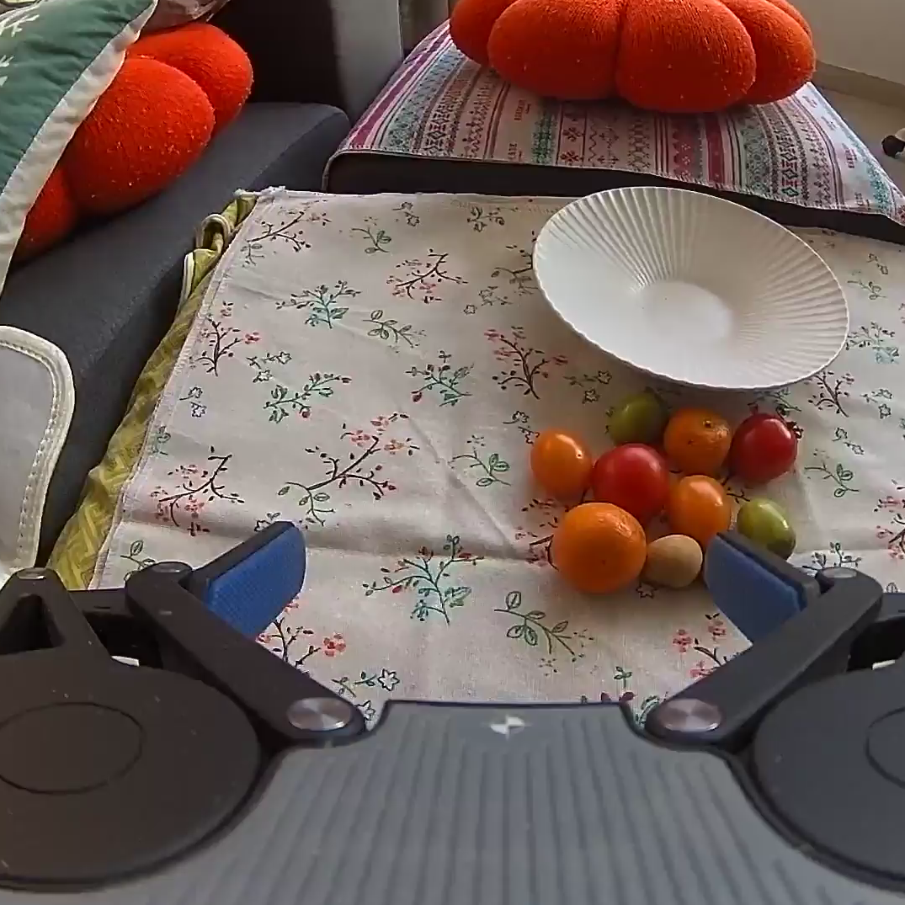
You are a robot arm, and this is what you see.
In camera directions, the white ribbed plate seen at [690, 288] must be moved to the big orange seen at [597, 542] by 3.7 inches to the left, 5.5 inches down and 6.6 inches back.
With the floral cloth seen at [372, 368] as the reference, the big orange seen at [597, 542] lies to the right in the picture.
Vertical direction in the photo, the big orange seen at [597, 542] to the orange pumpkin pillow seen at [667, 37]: up.
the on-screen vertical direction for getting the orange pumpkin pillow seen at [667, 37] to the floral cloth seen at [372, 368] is down
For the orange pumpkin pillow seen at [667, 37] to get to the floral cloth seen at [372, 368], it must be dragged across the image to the left.
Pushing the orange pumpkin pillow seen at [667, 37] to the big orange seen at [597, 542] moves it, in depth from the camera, closer
